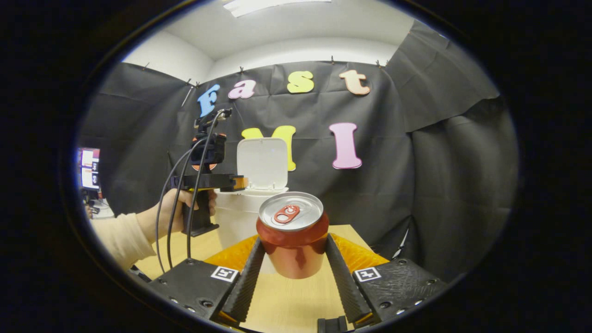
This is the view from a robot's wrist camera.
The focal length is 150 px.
Does point (400, 139) or point (241, 100) sit farther from the camera? Point (241, 100).
Which is further off, point (420, 157) or point (230, 151)? Farther: point (230, 151)
I'm wondering how far point (241, 100) is from point (230, 151). No need to be exact. ~45 centimeters
More than 30 centimeters between the camera and point (385, 159)? yes
Need depth of point (357, 71) from the camera. No need to be exact. Somewhere near 78 centimeters.
How far is point (235, 74) from where the picture was taken? No need to be exact. Depth: 96 centimeters.
How far are point (385, 159) and point (357, 71) from each other? No need to be exact. Just about 76 centimeters.
Checking: how far is point (420, 157) from point (400, 139)? No need to be exact. I'd say 18 centimeters.
